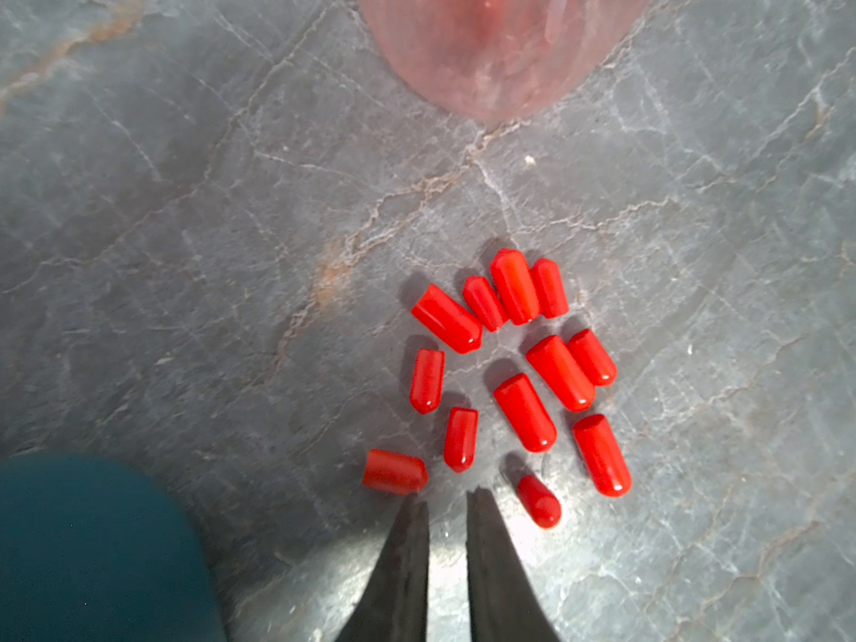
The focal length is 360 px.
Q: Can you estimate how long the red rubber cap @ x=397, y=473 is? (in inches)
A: Estimated 0.8 in.
